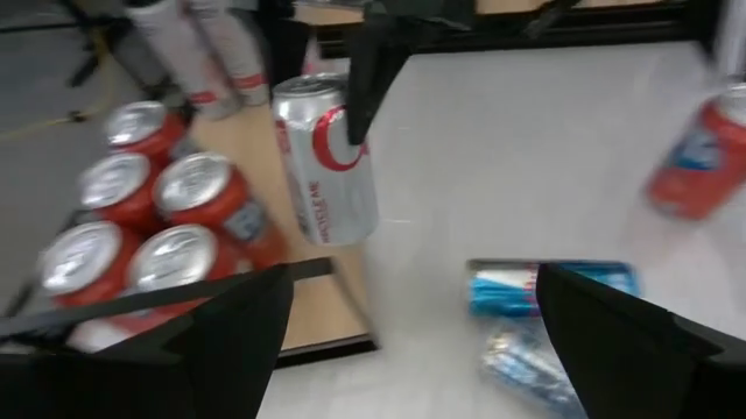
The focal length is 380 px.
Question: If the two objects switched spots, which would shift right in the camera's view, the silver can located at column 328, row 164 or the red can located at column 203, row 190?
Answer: the red can

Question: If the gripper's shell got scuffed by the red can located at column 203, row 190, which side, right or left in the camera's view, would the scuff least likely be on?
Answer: right

